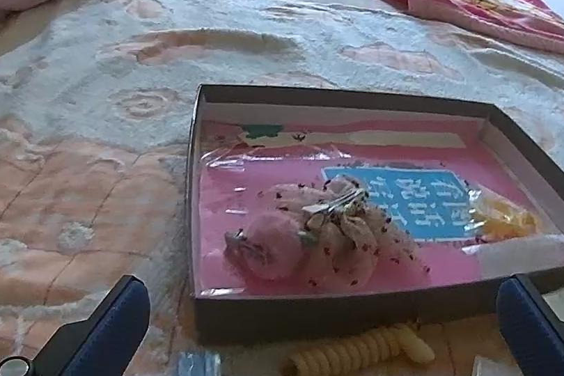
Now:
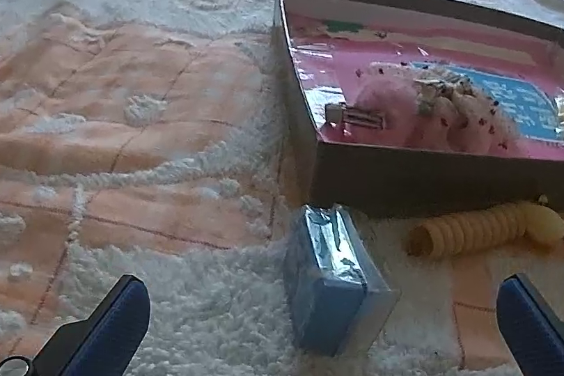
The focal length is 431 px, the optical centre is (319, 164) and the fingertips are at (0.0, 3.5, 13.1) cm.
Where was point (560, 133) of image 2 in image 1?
[468, 231]
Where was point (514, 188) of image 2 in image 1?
[392, 311]
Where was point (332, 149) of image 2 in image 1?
[204, 303]
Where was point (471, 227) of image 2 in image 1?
[338, 356]
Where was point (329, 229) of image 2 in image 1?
[194, 374]
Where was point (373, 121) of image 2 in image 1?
[260, 255]
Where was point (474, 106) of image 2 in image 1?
[361, 229]
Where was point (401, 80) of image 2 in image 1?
[288, 211]
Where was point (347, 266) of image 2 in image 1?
out of view
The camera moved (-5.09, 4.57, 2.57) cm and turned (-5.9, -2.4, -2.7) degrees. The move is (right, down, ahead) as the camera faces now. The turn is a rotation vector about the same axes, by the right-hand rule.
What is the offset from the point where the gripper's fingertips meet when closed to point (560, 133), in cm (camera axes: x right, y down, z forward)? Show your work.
Match in image 1: (468, 231)
Lens distortion: too large to triangulate
Depth by eye ≈ 27.9 cm
Right of the camera ≈ 17.6 cm
Down from the camera ≈ -2.2 cm
Offset = (right, down, depth) - fingertips = (17.6, -2.2, 27.9) - (0.0, 3.5, 13.1) = (17.6, -5.7, 14.8) cm
Would closing now pinch that exact spot? no
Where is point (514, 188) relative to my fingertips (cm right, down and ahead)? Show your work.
Match in image 1: (392, 311)
Lens distortion: too large to triangulate
Depth by eye ≈ 18.8 cm
Right of the camera ≈ 9.2 cm
Down from the camera ≈ 1.1 cm
Offset = (right, down, depth) - fingertips = (9.2, 1.1, 18.8) - (0.0, 3.5, 13.1) = (9.2, -2.4, 5.7) cm
Would closing now pinch that exact spot? no
